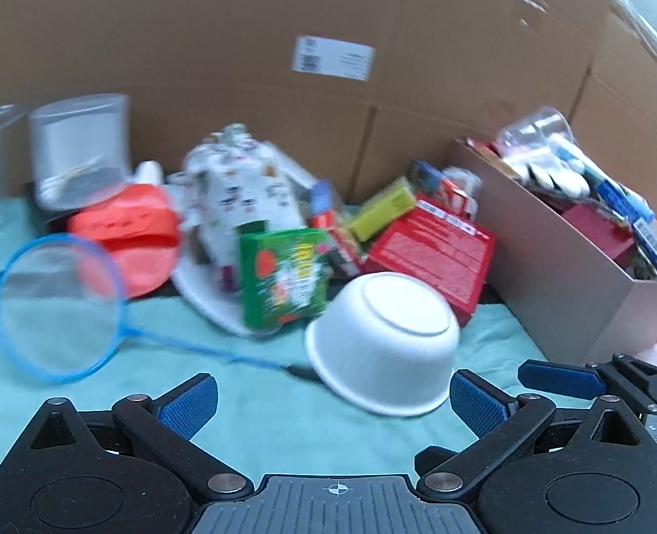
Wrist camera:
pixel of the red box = (434, 253)
